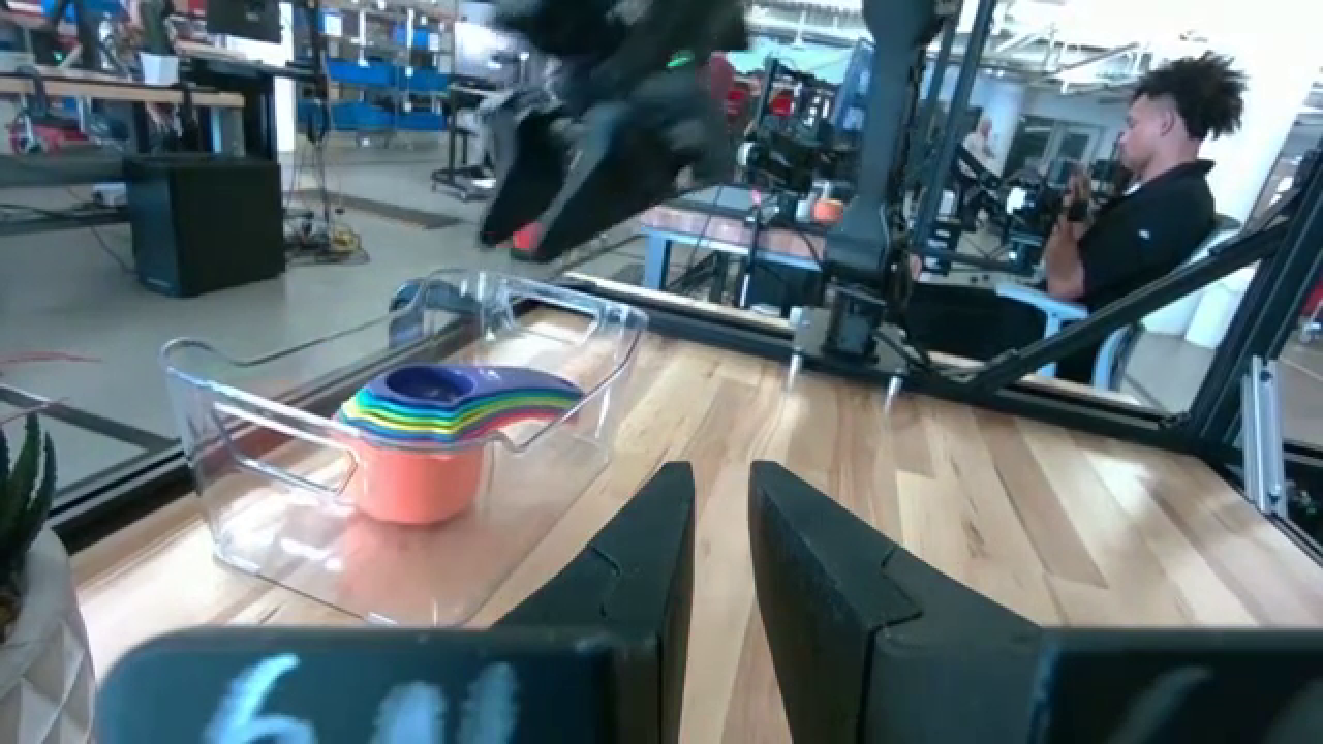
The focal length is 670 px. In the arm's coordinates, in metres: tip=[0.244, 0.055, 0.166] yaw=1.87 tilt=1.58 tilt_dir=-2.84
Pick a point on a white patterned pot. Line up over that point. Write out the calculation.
White patterned pot: pixel (48, 680)
Where the gripper would land: below the picture
Gap right in the picture ~ -0.130 m
Gap up in the picture ~ 0.011 m
Picture right, in the arm's axes = (cos(yaw), sin(yaw)) = (cos(1.87), sin(1.87)) = (-0.295, 0.956)
Picture up, in the arm's axes = (-sin(yaw), cos(yaw)) = (-0.956, -0.295)
Move = gap right * picture right + gap up * picture up = -0.130 * (-0.295, 0.956) + 0.011 * (-0.956, -0.295) = (0.028, -0.128) m
Goal = tip + move = (0.244, 0.055) + (0.028, -0.128) = (0.272, -0.073) m
Distance to move = sqrt(0.028**2 + (-0.128)**2) = 0.131 m
Lined up to begin with (within 0.02 m)? 0.131 >= 0.02, so no
